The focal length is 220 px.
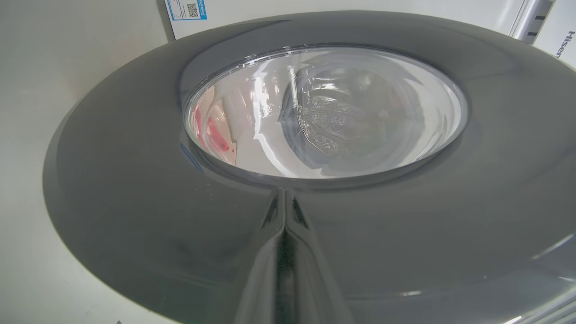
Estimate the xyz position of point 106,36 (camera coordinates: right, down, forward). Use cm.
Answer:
(-34.0, -25.3, 39.1)

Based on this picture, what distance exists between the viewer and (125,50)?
1.406 ft

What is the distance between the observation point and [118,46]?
16.30 inches

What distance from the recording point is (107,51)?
0.398 meters

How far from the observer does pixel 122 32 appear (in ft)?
1.360

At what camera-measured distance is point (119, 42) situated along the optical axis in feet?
1.359

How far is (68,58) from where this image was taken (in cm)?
34.5

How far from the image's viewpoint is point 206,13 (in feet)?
1.445

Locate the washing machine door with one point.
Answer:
[134, 215]

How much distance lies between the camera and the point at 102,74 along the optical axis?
39.6 centimetres
